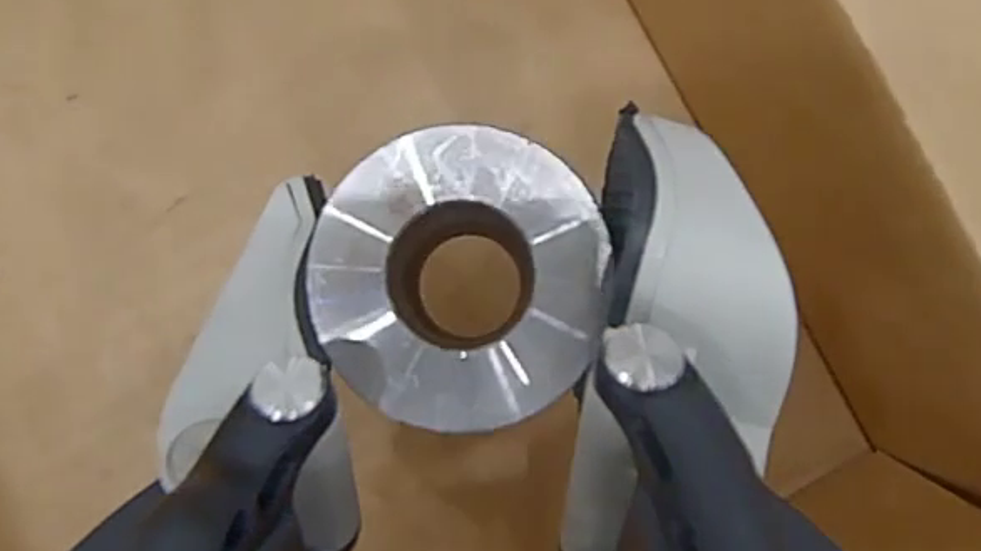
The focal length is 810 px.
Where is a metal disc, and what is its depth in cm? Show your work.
Position in the image: (434, 186)
Opposite edges: (442, 431), (469, 124)
Apparent size = sqrt((469 - 442)^2 + (431 - 124)^2) = 308 px
True size ≈ 4.2 cm
Distance from the camera = focal length * true size / apparent size = 810 * 4.2 / 308 = 11.0 cm
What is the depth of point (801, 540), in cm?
8.0
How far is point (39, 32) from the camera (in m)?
0.180
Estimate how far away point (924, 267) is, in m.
0.116
